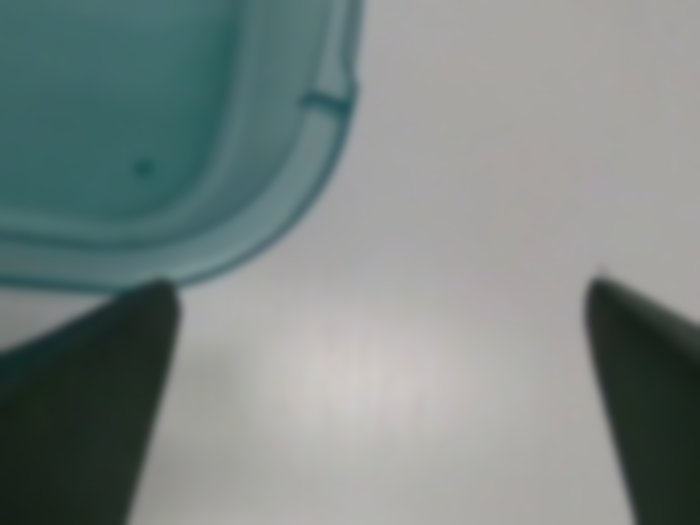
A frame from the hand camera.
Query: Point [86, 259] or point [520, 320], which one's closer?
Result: point [86, 259]
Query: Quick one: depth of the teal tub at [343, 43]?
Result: 246 mm
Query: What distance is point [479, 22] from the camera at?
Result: 366 mm
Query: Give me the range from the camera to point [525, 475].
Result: 344 mm
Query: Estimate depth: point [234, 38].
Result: 320 mm
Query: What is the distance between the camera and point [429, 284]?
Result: 339 mm
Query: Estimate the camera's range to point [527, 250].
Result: 358 mm
